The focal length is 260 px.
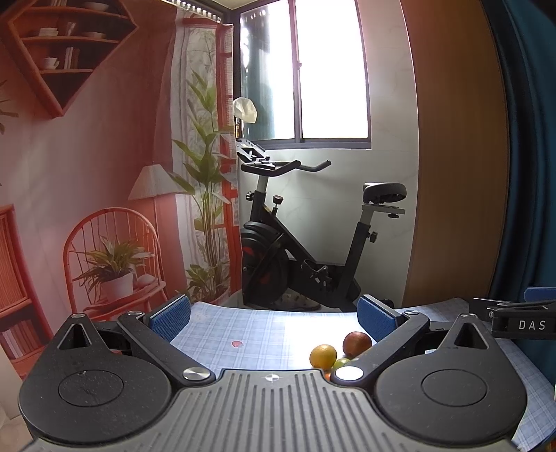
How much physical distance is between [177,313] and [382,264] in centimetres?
147.8

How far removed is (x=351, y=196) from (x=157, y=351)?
1557 millimetres

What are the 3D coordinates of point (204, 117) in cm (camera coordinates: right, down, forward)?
(-31.6, -52.0, 102.0)

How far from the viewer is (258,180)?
1.400 metres

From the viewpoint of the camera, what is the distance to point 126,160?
0.807 metres

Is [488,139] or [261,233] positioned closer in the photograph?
[488,139]

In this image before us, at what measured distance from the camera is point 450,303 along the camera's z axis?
70.1 cm

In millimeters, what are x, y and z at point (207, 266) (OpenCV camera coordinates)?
(-329, 139, 1202)

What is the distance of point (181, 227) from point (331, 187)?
0.941 meters

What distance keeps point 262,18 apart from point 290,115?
35.73 inches

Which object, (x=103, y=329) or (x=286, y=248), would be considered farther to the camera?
(x=286, y=248)

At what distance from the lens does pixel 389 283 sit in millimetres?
1427

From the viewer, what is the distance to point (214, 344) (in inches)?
23.96

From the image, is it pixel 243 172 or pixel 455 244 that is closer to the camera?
pixel 455 244

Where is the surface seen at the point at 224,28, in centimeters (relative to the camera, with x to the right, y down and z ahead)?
(-25.9, -102.6, 95.9)

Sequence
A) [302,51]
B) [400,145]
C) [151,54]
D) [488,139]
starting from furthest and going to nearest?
[302,51] > [400,145] > [151,54] > [488,139]

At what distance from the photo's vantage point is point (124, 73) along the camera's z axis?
2.268ft

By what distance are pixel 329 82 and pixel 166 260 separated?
1.505 meters

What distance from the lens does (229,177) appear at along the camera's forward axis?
1196mm

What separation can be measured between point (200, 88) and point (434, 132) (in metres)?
0.933

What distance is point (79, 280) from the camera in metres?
0.738

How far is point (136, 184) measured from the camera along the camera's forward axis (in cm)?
86.1

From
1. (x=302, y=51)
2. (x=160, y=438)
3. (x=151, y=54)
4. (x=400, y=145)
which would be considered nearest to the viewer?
(x=160, y=438)
